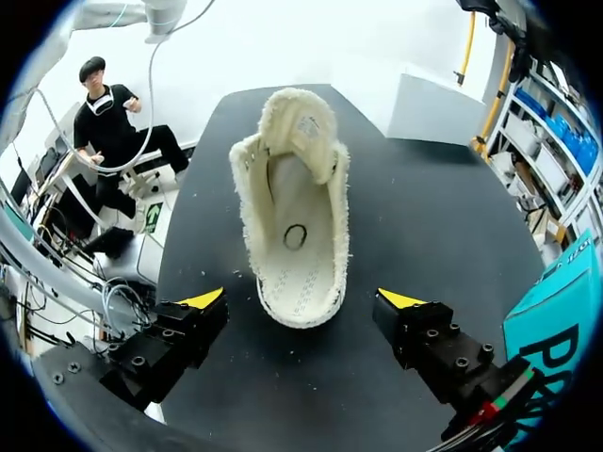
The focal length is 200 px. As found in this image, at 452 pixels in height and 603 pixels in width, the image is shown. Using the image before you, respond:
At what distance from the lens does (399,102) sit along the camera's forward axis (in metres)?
0.28

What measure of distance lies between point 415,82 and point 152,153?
2025 mm

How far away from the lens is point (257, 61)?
3.452 ft

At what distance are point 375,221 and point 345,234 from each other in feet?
0.33

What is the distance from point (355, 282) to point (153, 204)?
1648 millimetres

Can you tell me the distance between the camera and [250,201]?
14.5 cm

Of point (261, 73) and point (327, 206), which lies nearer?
point (327, 206)

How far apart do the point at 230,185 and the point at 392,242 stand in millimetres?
223

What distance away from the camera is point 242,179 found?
0.14 meters

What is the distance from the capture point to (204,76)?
1051mm

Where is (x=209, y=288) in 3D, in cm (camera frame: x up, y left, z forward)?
(-6.6, 9.5, 17.9)

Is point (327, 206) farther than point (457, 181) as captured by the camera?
No

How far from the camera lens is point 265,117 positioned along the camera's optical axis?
0.491 feet

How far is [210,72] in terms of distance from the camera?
3.407ft

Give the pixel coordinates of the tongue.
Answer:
(300,127)

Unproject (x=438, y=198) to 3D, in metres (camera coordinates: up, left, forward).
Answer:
(0.039, -0.206, 0.250)

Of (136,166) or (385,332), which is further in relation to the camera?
(136,166)

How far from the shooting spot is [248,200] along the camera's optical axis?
0.14 metres
